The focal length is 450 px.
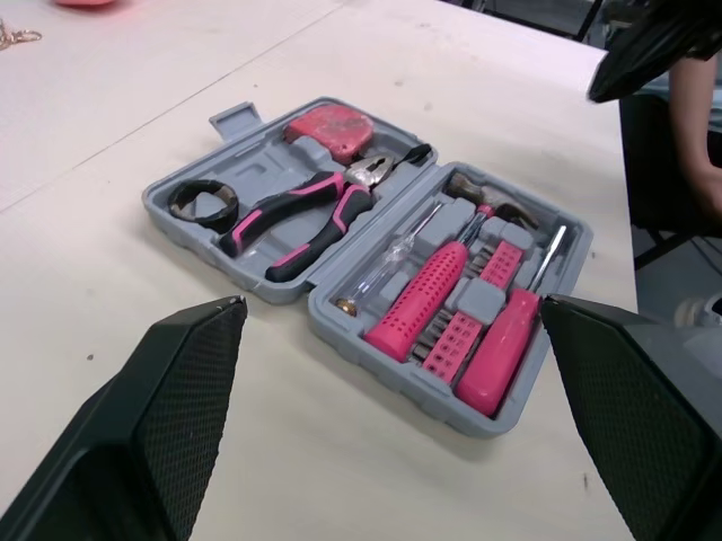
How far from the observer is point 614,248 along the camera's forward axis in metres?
0.34

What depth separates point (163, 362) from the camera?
0.219 feet

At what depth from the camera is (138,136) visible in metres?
0.35

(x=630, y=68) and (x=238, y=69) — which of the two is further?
(x=238, y=69)

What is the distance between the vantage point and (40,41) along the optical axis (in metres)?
0.43

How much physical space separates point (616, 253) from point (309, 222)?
0.781 ft

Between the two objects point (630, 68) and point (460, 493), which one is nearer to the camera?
point (460, 493)

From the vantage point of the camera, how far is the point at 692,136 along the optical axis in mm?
812

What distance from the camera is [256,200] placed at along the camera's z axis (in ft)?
0.94

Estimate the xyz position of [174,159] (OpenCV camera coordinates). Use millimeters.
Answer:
(-140, -82, 333)

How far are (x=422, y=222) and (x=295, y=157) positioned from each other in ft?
0.35

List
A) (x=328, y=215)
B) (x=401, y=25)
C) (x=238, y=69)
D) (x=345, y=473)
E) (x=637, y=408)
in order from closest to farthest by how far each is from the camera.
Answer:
(x=637, y=408), (x=345, y=473), (x=328, y=215), (x=238, y=69), (x=401, y=25)

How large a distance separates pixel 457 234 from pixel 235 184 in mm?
153

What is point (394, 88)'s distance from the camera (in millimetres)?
475

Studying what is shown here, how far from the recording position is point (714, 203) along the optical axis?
0.83 m

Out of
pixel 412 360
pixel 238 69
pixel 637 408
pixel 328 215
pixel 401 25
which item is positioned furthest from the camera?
pixel 401 25

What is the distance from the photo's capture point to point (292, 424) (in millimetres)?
205

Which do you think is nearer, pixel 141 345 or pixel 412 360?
pixel 141 345

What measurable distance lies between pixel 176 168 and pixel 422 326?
217 millimetres

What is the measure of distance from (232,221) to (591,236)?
0.823 feet

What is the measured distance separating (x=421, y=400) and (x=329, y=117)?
9.51 inches

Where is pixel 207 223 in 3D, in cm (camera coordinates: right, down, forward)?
(-9.0, -2.6, 26.2)

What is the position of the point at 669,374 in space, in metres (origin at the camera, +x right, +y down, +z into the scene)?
(0.044, 0.015, 0.062)
